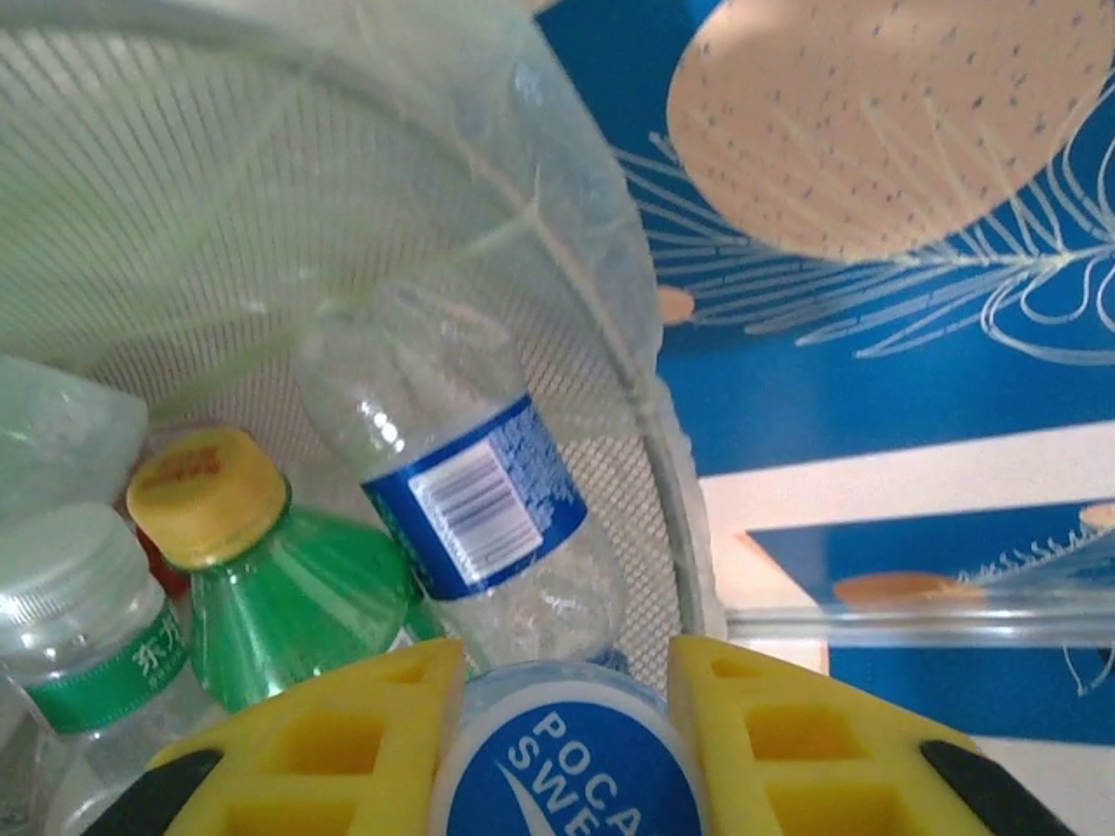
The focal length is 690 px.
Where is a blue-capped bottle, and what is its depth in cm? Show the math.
Location: (412, 384)
Endpoints: (386, 521), (553, 440)
Span in the image = √((553 − 386)² + (521 − 440)²) = 186 px
Physical span ≈ 5.4 cm
Distance = focal length × physical span / span in the image = 690 × 5.4 / 186 = 20.0 cm
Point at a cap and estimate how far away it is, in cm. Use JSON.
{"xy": [206, 497], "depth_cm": 16.8}
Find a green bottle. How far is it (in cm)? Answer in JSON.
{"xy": [304, 593], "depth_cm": 17.5}
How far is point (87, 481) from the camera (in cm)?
21.6
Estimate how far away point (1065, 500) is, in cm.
55.8
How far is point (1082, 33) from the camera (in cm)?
25.6
